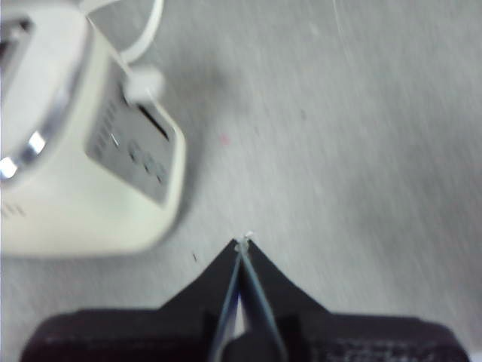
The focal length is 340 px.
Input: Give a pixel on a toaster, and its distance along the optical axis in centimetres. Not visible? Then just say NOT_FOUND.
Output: 83,151, 21.9 centimeters
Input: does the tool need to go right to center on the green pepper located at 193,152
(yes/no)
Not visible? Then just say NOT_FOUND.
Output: NOT_FOUND
